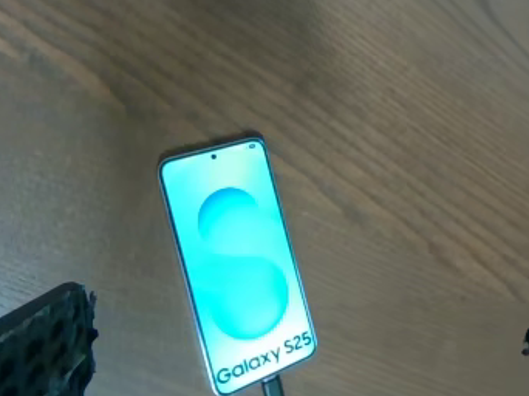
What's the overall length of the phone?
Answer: 146 mm
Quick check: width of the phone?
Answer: 67 mm
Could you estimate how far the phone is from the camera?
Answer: 309 mm
